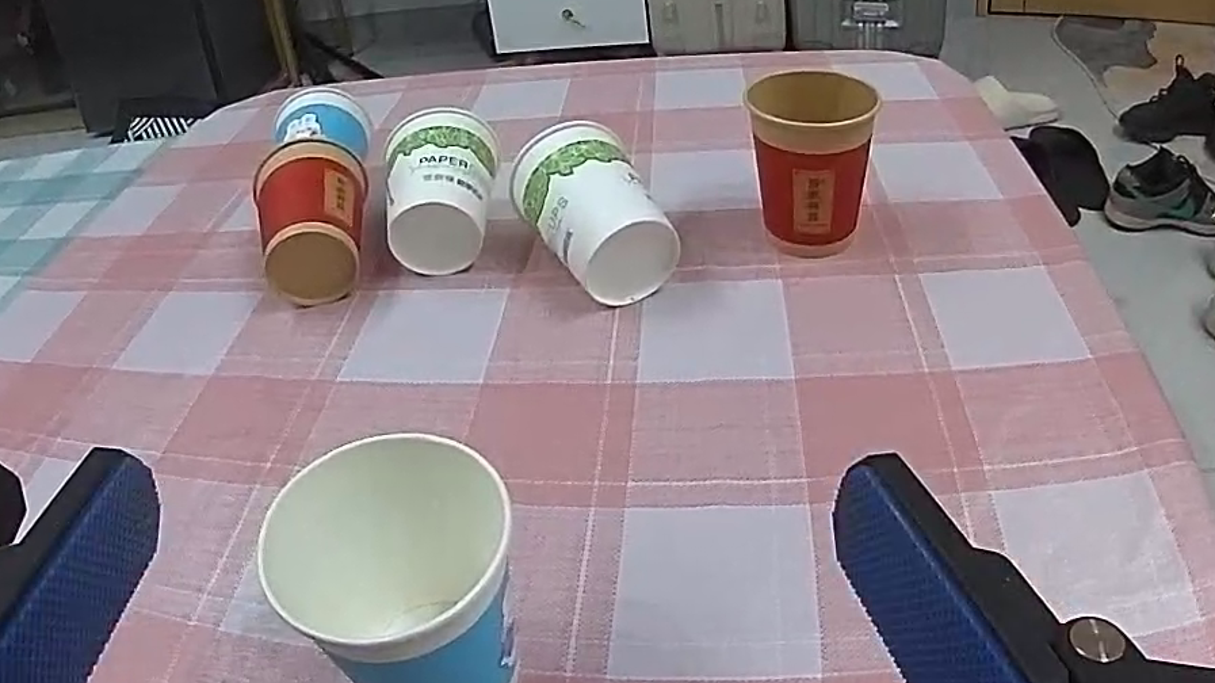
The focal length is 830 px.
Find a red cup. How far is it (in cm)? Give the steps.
Location: (310, 186)
Edges: (310, 140), (310, 304)
Size in the image = 304 - 140 = 164 px
Actual size: about 10.0 cm
Distance = focal length * actual size / size in the image = 830 * 10.0 / 164 = 50.6 cm
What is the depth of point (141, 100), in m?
2.266
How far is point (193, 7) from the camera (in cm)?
205.8
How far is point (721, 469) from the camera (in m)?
0.332
